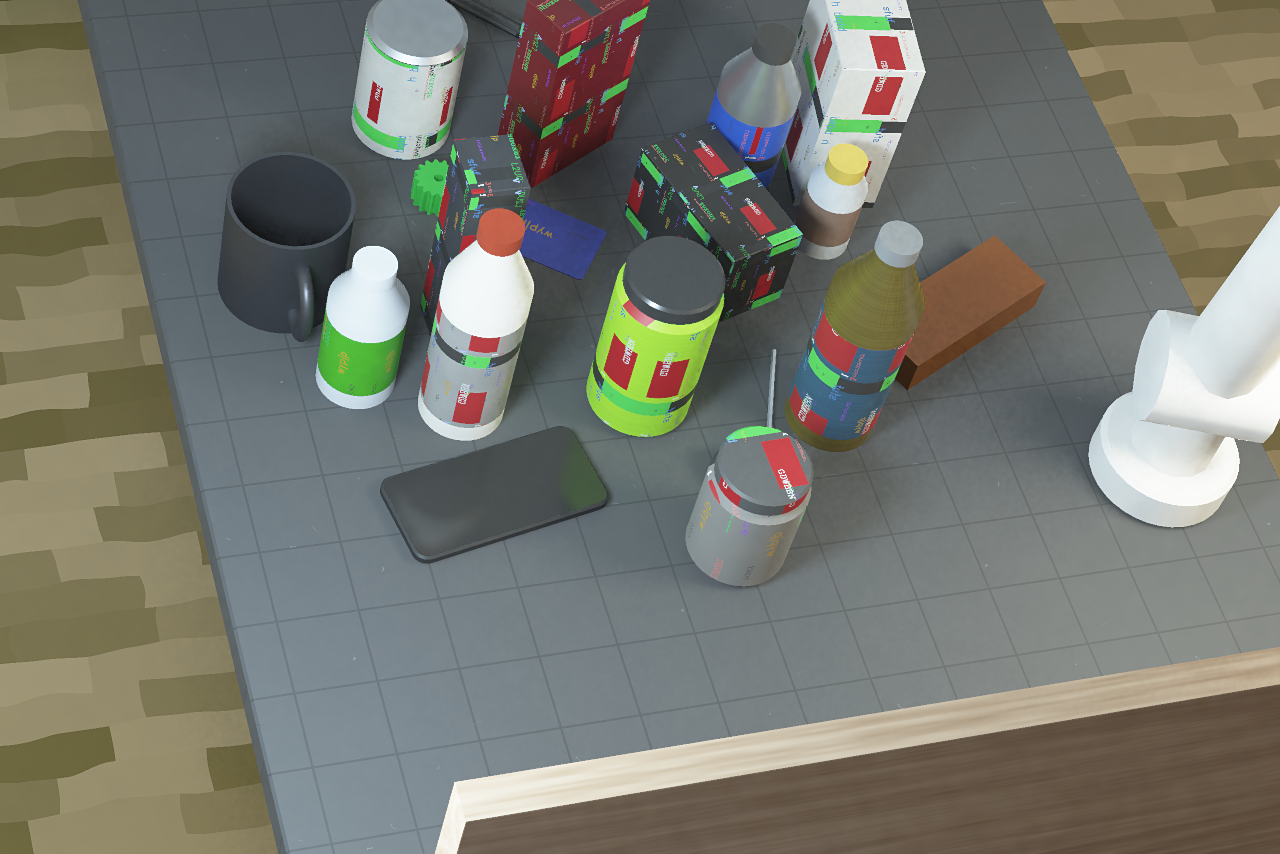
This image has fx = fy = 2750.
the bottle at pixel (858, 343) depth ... 6.1 ft
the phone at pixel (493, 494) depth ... 6.2 ft
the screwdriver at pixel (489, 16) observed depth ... 7.1 ft
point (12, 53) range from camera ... 9.7 ft
